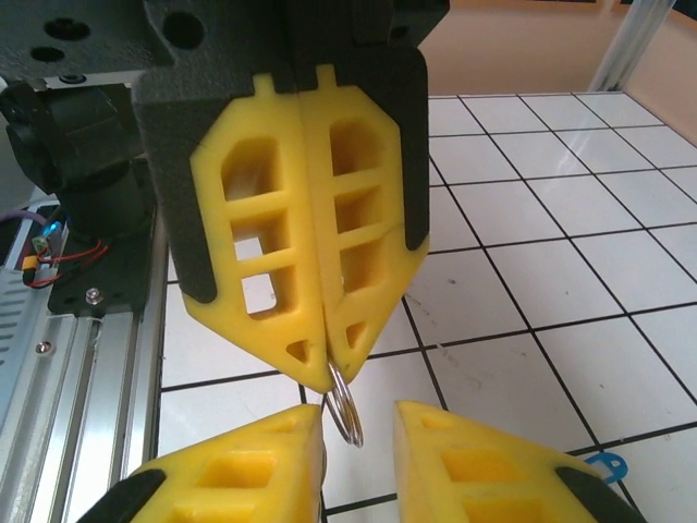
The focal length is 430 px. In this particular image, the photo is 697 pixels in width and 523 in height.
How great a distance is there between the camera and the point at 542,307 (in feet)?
1.261

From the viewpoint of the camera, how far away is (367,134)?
0.275ft

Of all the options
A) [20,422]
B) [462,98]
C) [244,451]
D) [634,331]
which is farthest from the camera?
[462,98]

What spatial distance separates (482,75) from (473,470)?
29.38 inches

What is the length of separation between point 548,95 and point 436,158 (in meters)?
0.289

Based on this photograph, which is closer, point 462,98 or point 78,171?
point 78,171

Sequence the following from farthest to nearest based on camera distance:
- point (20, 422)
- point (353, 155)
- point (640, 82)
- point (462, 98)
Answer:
point (640, 82)
point (462, 98)
point (20, 422)
point (353, 155)

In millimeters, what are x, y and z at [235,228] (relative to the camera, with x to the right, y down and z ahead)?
(-21, -7, 80)

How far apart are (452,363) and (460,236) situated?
0.487 feet

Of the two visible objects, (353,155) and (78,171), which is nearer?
(353,155)

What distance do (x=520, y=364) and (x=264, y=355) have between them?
30.6 cm

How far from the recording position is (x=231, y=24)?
0.229 ft

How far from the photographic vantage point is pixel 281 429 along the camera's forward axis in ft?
0.257

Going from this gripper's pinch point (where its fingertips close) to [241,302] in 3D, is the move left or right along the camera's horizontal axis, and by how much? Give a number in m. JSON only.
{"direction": "left", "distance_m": 0.022}

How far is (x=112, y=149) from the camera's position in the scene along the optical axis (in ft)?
1.029

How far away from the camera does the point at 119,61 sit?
0.276 feet

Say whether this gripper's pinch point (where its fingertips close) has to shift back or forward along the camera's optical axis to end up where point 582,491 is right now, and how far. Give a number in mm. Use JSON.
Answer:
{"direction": "back", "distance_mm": 36}

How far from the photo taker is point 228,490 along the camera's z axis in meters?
0.059

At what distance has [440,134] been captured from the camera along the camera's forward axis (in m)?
0.566

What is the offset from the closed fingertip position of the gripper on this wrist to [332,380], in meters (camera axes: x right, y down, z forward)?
(-0.005, -0.009, 0.002)

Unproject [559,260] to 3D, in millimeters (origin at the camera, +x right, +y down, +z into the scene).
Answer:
(210, -5, 427)

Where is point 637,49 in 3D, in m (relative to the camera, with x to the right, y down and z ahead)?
(0.483, -0.361, 0.710)

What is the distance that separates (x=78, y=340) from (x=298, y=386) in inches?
6.72

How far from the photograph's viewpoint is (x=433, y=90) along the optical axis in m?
0.700

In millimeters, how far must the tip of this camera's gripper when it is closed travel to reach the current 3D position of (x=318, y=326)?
24

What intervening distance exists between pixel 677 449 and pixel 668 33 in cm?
66.8

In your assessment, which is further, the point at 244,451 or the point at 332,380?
the point at 332,380
